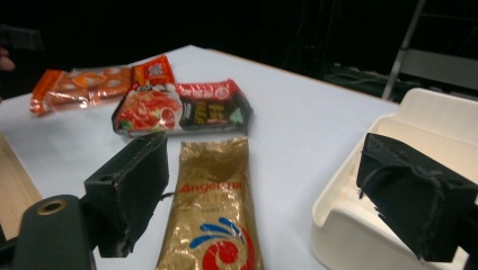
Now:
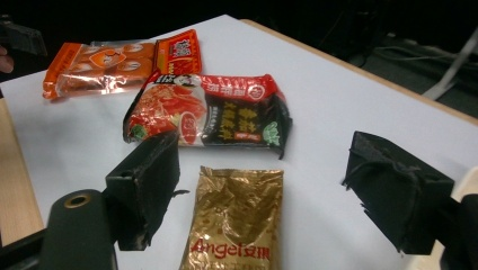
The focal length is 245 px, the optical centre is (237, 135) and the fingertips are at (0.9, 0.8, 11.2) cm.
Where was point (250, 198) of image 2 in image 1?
[223, 159]
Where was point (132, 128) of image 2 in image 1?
[120, 122]
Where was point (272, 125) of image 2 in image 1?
[236, 110]
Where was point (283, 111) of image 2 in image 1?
[245, 103]
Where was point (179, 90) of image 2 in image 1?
[158, 94]
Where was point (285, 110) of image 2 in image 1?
[247, 103]
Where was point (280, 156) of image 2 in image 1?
[245, 134]
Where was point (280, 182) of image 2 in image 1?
[246, 147]
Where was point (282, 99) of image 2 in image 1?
[243, 95]
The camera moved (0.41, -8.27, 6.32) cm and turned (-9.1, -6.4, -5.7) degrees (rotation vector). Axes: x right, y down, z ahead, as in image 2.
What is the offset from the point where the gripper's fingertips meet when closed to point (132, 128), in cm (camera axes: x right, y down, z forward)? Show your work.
Same point in image 1: (120, 122)
Lens distortion: small
Corrected for the turn = (120, 122) rotated by (9.1, 6.4, 5.7) degrees = (153, 74)
Shift in y = 74 - 128 = -54 px
Pixels from centre = 74 - 135 = -61 px
Depth = (focal length × move down - pixels from centre × move ahead) / shift = (245 × (-8.27) - (-61) × 6.32) / (-54) = (-2026.15 - (-385.52)) / (-54) = -1640.63 / (-54) = 30.4 cm
Right of the camera = (x - centre x) × depth / focal length = (132 - 237) × 30.4 / 245 = -13.0 cm
Down from the camera = (y - centre y) × depth / focal length = (128 - 135) × 30.4 / 245 = -0.9 cm
Offset = (right, down, depth) - fingertips = (-13.0, -0.9, 30.4) - (0.9, 0.8, 11.2) = (-13.9, -1.7, 19.2) cm
Between the fingers? no
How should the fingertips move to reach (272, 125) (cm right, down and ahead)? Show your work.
Same point in image 1: (236, 110)
Lens distortion: small
Corrected for the turn = (236, 110) rotated by (9.1, 6.4, 5.7) degrees = (268, 71)
Shift in y = 71 - 125 = -54 px
Pixels from centre = 71 - 135 = -64 px
Depth = (focal length × move down - pixels from centre × move ahead) / shift = (245 × (-8.27) - (-64) × 6.32) / (-54) = (-2026.15 - (-404.48)) / (-54) = -1621.67 / (-54) = 30.0 cm
Right of the camera = (x - centre x) × depth / focal length = (272 - 237) × 30.0 / 245 = 4.3 cm
Down from the camera = (y - centre y) × depth / focal length = (125 - 135) × 30.0 / 245 = -1.2 cm
Offset = (right, down, depth) - fingertips = (4.3, -1.2, 30.0) - (0.9, 0.8, 11.2) = (3.4, -2.0, 18.8) cm
Between the fingers? no
